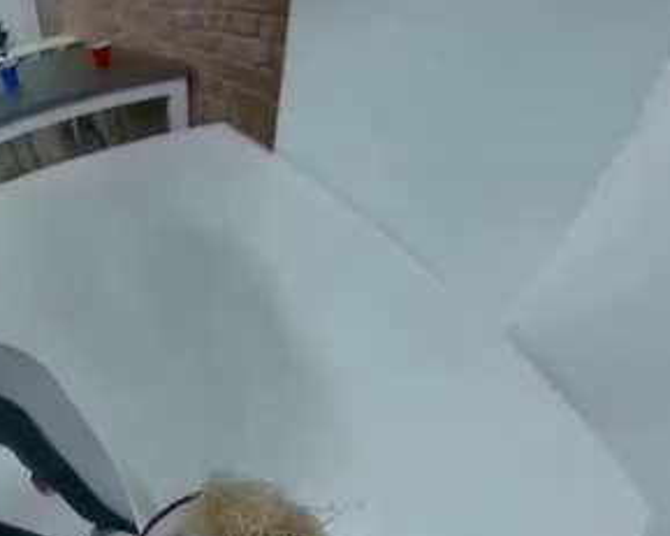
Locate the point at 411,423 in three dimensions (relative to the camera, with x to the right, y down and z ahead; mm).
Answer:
(63, 116, 254)

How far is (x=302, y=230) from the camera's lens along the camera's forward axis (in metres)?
0.410

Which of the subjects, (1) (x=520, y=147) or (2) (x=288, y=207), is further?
(2) (x=288, y=207)

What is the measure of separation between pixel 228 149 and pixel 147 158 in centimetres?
12.5

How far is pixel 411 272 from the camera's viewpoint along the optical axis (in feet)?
1.295

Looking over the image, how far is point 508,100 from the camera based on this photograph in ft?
0.964

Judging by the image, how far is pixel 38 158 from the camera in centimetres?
191.0

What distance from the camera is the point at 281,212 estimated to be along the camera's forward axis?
1.417 ft

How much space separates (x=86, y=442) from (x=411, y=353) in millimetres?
263

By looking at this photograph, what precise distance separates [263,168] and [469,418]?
1.377 feet

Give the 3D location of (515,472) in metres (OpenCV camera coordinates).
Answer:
(0.153, 0.152, 0.242)

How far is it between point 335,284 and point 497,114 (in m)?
0.212

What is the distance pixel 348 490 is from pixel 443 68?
1.205ft

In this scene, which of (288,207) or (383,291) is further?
(288,207)

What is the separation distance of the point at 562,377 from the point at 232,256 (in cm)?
35.2

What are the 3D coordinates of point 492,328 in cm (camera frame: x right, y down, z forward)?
(16.5, 5.6, 35.8)

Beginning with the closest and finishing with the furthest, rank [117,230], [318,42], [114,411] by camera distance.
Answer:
[114,411] < [117,230] < [318,42]

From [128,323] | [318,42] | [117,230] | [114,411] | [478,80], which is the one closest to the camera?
[114,411]

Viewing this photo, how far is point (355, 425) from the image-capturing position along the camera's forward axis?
243 mm

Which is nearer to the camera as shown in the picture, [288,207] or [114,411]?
[114,411]

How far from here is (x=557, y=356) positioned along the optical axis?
323 mm

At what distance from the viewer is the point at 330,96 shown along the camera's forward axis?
0.449 m

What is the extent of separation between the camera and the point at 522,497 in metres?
0.226
